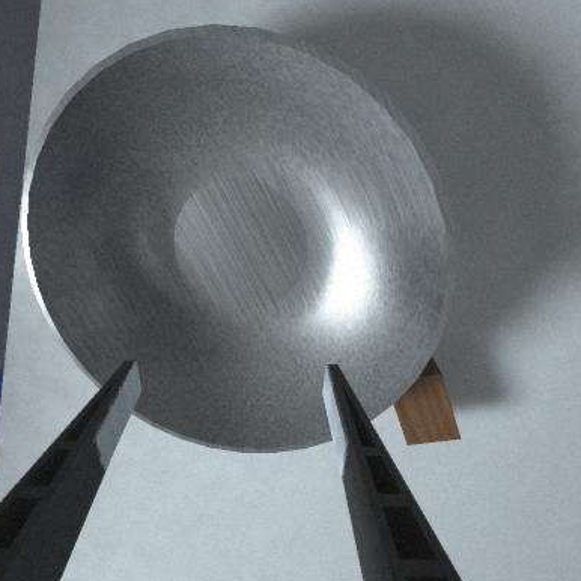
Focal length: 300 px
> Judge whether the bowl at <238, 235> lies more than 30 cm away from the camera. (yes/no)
no
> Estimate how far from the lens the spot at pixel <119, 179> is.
14.3 cm
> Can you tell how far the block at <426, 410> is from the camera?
17.8 cm
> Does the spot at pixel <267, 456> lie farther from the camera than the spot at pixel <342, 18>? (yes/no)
yes
